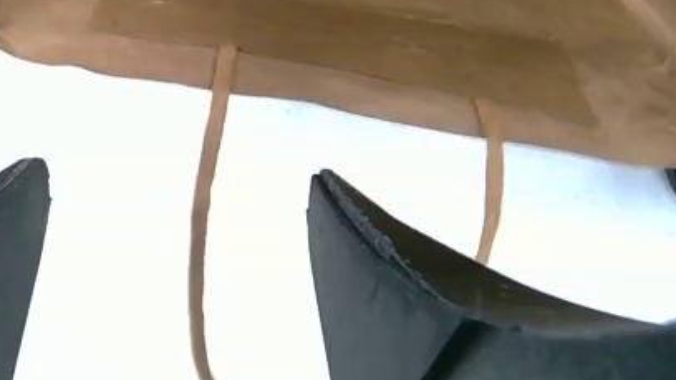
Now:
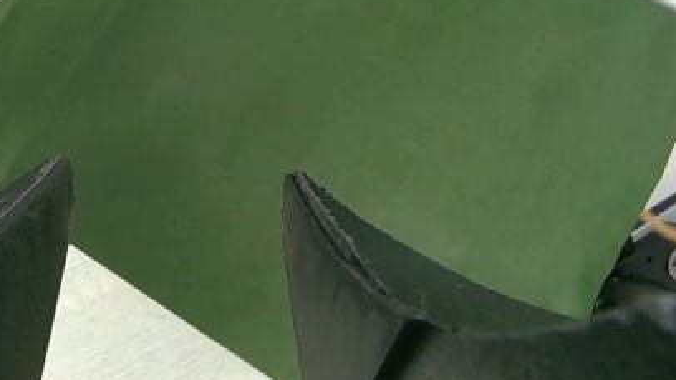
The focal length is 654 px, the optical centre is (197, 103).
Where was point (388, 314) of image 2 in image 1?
on the gripper
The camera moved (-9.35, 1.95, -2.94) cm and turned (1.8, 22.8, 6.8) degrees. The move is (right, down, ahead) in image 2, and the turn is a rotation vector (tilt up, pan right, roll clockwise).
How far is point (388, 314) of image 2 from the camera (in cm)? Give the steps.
In image 1: it moves with the camera, so can't triangulate
Estimated depth ≈ 6.8 cm
